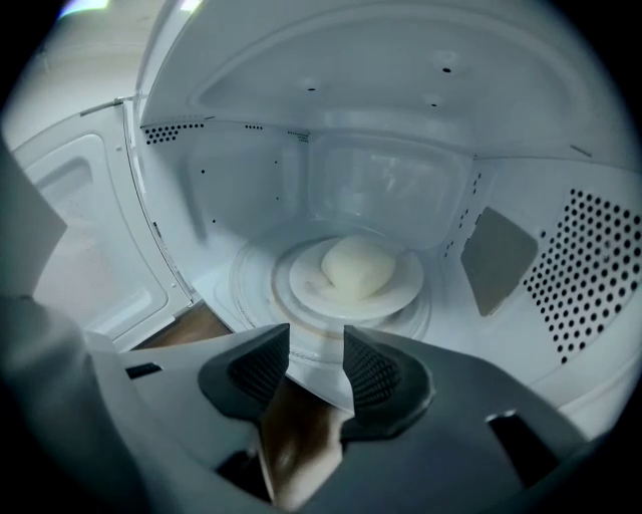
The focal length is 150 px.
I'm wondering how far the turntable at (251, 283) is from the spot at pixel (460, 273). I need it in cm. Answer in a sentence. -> The distance from the spot at pixel (460, 273) to the turntable at (251, 283) is 25.8 cm.
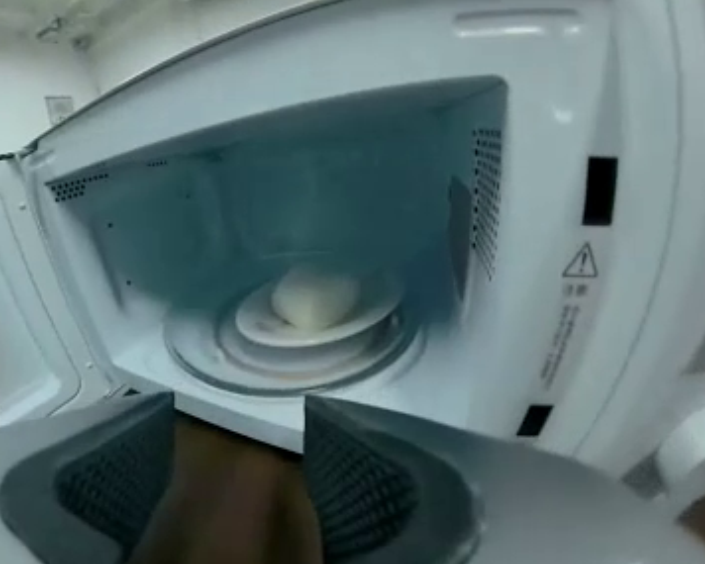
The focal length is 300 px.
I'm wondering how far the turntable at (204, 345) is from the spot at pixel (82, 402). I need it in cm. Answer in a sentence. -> The distance from the spot at pixel (82, 402) to the turntable at (204, 345) is 13.2 cm.
